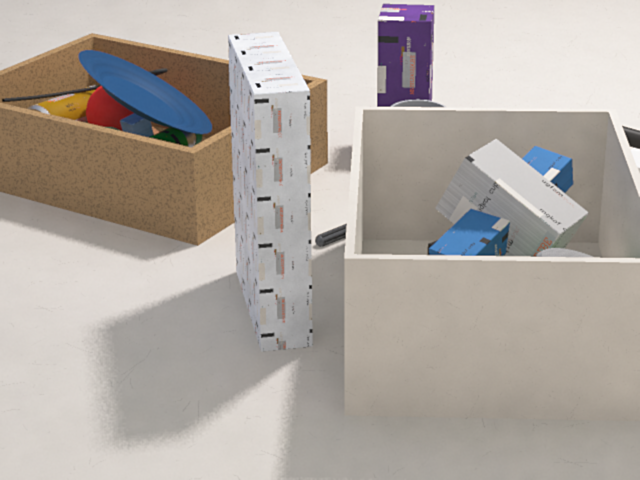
Say whether the box at (x=513, y=200) sits closer to the lens than pixel (x=189, y=94) does. -> Yep
When you look at this picture and think about how far things are from the camera, which would you say is nearer, pixel (x=573, y=15) or the cube at (x=137, y=125)? -> The cube at (x=137, y=125)
Say how far the box at (x=513, y=200) is from the cube at (x=137, y=125). -> 0.58 m
Which is the more distant of pixel (x=626, y=164) and the plate at (x=144, y=93)? -> The plate at (x=144, y=93)
Find the depth of pixel (x=11, y=149). -> 1.90 m
Any idea how far pixel (x=573, y=15) is from the plate at (x=144, y=93)? -> 0.97 m
